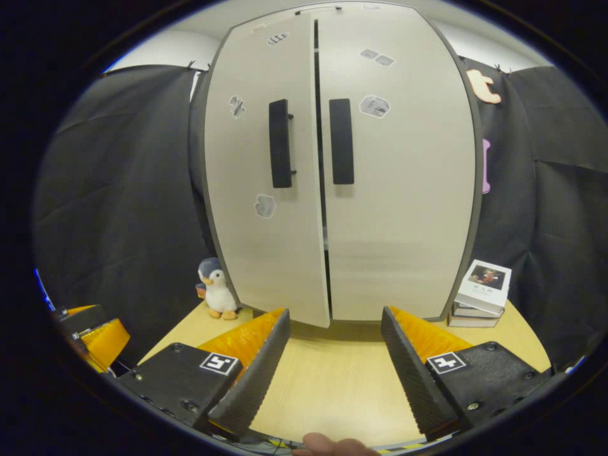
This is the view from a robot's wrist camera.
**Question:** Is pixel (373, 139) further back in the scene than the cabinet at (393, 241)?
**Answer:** No.

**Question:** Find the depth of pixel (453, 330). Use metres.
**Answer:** 0.399 m.

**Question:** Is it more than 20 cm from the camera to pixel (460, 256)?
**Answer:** Yes.

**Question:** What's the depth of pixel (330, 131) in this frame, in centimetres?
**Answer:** 26.5 cm.

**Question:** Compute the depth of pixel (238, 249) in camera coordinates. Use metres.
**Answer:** 0.411 m.

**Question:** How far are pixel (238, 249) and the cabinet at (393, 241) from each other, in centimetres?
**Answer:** 30.5 cm.

